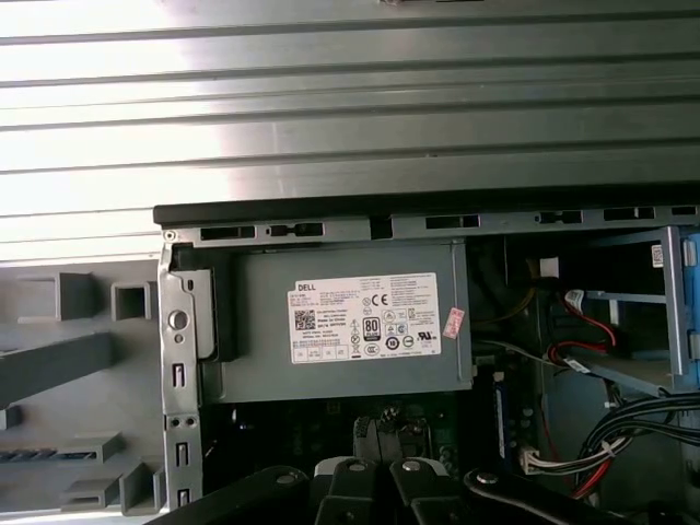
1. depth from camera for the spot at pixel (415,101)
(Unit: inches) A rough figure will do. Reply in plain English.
The picture puts the spot at pixel (415,101) at a depth of 15 inches.
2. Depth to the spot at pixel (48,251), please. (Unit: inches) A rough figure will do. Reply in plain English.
In this image, the depth of the spot at pixel (48,251) is roughly 15 inches.
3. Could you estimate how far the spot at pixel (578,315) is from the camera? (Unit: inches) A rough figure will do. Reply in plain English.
The camera sees the spot at pixel (578,315) at a depth of 12 inches.
